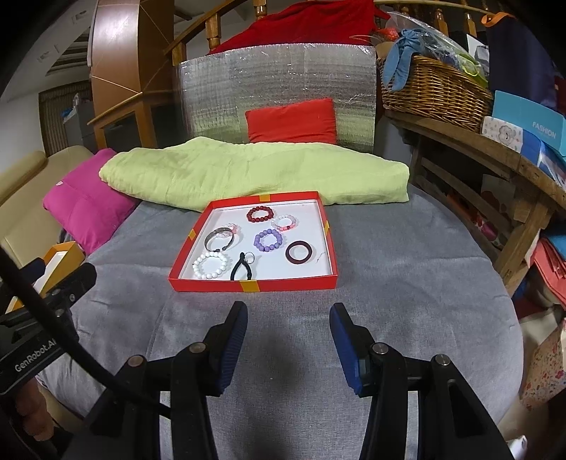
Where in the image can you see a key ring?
(242,269)

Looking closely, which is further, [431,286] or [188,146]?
[188,146]

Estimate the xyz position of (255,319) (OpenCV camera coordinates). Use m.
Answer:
(-0.042, 0.095, 0.282)

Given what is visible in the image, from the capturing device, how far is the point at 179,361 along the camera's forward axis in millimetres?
65

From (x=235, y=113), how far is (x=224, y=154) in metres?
0.472

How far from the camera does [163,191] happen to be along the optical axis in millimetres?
494

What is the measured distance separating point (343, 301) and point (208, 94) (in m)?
1.104

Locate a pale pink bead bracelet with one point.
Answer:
[233, 227]

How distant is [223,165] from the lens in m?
0.554

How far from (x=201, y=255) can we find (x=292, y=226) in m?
0.186

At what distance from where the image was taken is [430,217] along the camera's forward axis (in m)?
0.461

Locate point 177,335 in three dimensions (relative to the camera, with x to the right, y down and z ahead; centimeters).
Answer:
(-15.5, 12.2, 26.3)

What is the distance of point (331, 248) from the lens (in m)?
0.347

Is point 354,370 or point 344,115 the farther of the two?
point 344,115

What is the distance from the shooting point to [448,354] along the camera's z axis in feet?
0.678

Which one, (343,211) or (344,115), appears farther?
(344,115)

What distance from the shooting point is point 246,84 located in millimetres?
804

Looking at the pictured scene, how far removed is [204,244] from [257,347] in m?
0.248

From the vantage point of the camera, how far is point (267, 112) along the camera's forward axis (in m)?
0.862
